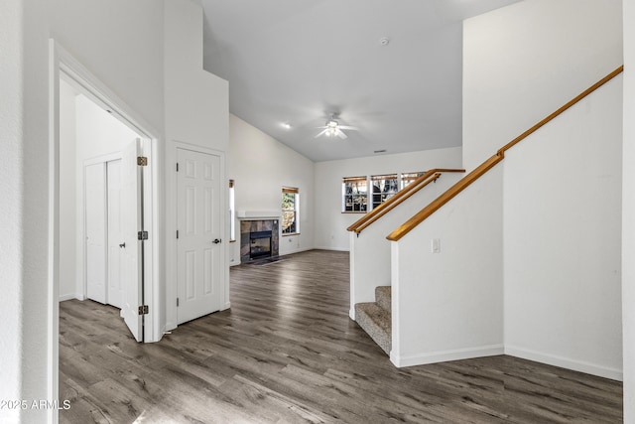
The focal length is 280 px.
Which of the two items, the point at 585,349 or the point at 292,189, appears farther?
the point at 292,189

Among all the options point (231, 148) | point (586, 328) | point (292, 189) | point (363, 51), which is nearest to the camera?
point (586, 328)

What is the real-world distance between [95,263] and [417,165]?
24.1 feet

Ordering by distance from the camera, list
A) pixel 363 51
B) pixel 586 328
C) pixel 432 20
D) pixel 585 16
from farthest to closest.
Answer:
1. pixel 363 51
2. pixel 432 20
3. pixel 585 16
4. pixel 586 328

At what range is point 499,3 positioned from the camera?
2883mm

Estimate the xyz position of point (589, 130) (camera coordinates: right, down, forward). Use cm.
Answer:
(203, -61, 207)

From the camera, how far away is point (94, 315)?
3.37 metres

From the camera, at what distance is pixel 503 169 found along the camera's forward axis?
239 centimetres

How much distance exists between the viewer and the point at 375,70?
14.6 feet

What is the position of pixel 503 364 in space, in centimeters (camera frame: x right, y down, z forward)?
(150, 123, 224)

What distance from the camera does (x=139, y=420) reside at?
169 centimetres

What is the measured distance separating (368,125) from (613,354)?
17.7 feet

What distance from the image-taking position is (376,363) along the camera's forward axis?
7.48ft

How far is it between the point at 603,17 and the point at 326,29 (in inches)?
109

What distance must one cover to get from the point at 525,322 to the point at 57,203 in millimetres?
3270

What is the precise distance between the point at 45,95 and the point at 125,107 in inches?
37.5

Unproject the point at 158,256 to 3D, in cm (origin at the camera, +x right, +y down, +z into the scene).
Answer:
(-156, 44, 273)

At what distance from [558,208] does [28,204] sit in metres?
3.25

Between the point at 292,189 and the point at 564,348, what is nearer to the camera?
the point at 564,348

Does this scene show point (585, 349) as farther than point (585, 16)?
No

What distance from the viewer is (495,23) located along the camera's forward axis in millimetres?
2941

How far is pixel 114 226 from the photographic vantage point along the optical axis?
3498mm

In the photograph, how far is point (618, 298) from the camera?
6.62 feet
